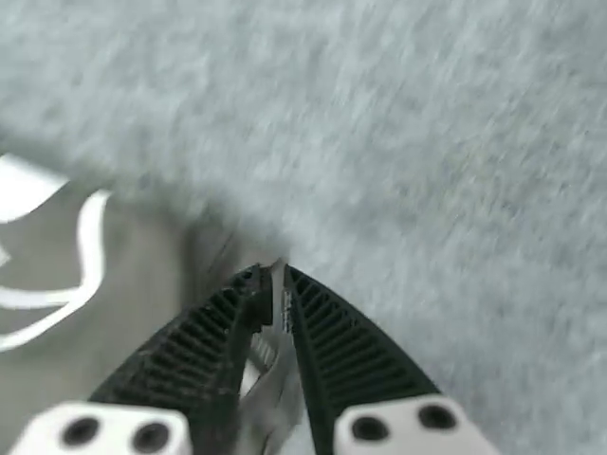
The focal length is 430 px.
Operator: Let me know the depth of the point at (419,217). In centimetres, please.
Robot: I'd say 17.2 cm.
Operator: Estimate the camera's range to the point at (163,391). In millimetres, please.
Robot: 85 mm.
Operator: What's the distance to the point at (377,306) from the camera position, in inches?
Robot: Looks like 7.1 in.
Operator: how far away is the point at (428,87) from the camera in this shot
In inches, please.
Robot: About 6.3 in from the camera.
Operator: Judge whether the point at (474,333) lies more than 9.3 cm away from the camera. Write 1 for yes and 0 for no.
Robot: 1
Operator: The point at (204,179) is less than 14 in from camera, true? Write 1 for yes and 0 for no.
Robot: 1
